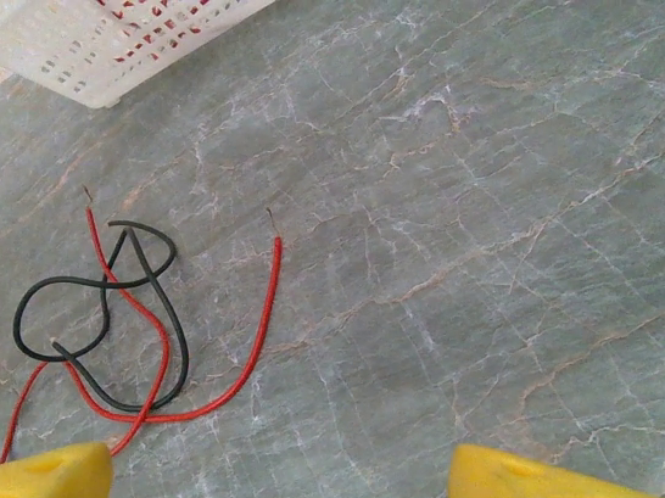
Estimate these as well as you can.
- planar end effector move to the white basket at (89, 49): Left by 14 centimetres, up by 8 centimetres
- the white basket at (89, 49) distance along gripper axis: 32 centimetres
